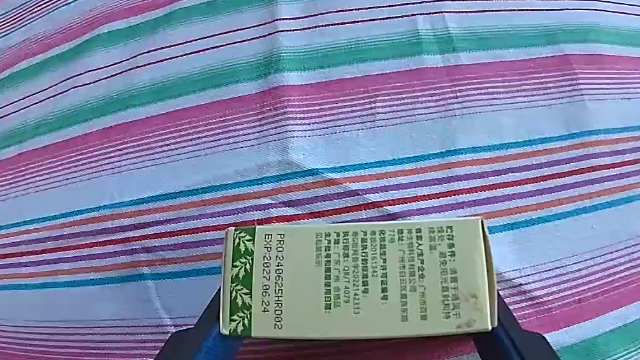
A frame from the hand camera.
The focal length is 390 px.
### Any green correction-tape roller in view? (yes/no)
No.

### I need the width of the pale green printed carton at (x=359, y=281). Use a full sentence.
The real-world width of the pale green printed carton at (x=359, y=281) is close to 1.2 inches.

